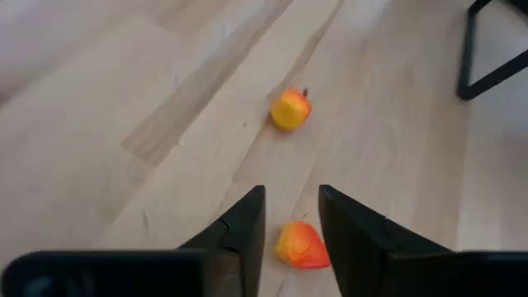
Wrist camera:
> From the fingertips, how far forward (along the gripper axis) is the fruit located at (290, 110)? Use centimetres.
About 10.2 centimetres
